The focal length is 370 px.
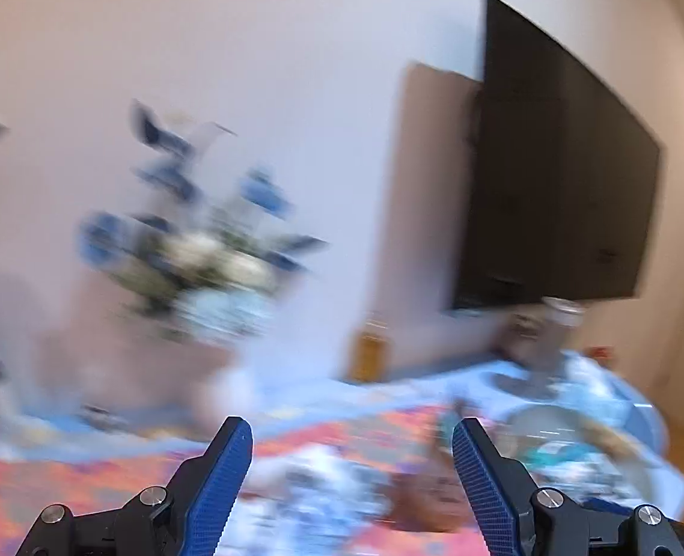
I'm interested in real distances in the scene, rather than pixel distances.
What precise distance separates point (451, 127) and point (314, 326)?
1.362ft

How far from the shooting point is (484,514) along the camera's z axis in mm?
76

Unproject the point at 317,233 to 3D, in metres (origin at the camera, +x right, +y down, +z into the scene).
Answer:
(-0.037, -0.067, 0.551)

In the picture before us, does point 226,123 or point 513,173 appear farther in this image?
point 513,173

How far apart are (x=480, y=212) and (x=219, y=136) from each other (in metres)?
0.400

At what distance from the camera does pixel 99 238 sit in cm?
34.7

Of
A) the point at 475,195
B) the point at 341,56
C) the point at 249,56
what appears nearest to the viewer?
the point at 249,56

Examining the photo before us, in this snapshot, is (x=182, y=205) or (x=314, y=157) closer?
(x=182, y=205)

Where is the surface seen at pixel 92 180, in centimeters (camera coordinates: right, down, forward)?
(-31.7, -13.6, 38.4)

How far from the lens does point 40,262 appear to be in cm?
37.8

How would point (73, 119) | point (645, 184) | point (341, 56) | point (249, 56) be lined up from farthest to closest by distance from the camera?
point (645, 184), point (341, 56), point (249, 56), point (73, 119)

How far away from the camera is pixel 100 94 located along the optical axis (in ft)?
1.150

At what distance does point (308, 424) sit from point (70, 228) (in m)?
0.442

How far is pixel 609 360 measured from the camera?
1.095 metres

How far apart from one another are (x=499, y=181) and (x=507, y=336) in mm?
416

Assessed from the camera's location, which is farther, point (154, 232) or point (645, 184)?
point (645, 184)

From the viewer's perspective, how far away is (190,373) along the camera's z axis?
0.528 metres

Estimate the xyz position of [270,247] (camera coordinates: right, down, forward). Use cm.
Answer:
(-10.0, -4.4, 51.4)

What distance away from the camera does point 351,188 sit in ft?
1.806

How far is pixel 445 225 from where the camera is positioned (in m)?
0.648

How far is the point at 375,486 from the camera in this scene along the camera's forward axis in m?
0.356

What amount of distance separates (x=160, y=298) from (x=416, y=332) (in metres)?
0.479

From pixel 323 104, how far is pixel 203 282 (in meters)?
0.296
